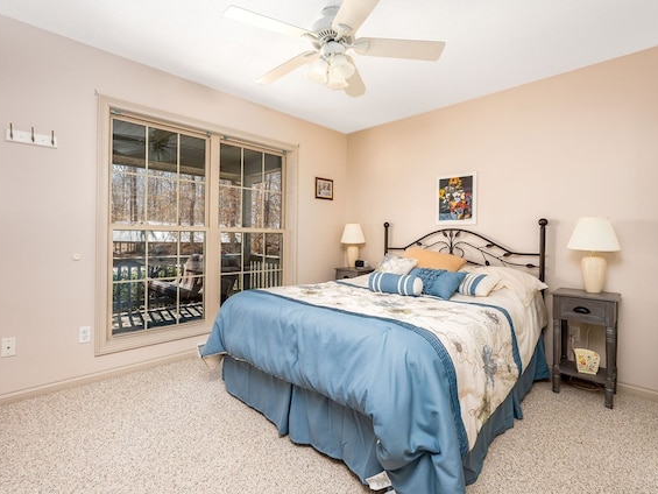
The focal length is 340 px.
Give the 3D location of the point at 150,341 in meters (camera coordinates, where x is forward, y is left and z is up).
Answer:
(3.01, 1.59, -0.85)

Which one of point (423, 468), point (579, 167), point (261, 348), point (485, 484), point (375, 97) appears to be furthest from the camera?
point (375, 97)

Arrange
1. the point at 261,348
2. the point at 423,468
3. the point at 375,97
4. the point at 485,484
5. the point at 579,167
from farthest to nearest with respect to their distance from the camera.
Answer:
the point at 375,97 > the point at 579,167 > the point at 261,348 > the point at 485,484 > the point at 423,468

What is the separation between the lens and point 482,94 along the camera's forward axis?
3431 mm

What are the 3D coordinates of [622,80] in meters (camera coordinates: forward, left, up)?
(2.73, -2.27, 1.28)

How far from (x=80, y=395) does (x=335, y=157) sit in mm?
3680

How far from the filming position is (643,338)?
265cm

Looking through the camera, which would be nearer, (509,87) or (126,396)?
(126,396)

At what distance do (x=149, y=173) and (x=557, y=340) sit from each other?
3.66m

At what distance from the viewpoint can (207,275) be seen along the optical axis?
3426mm

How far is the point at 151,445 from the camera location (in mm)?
1894

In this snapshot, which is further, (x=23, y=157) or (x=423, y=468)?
(x=23, y=157)

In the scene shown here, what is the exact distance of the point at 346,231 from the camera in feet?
14.2

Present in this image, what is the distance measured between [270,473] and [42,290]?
6.86ft

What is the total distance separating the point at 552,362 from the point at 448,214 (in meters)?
1.63

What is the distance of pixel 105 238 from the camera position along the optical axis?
8.91 feet

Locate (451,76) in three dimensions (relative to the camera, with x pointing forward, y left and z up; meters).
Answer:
(3.06, -1.07, 1.50)

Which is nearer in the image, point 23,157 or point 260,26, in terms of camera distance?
point 260,26

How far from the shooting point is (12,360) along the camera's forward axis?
2.31 m

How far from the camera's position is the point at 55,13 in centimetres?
223

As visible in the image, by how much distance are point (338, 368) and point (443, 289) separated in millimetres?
1291

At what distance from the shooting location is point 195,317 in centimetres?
342

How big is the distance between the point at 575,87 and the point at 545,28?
2.69 feet
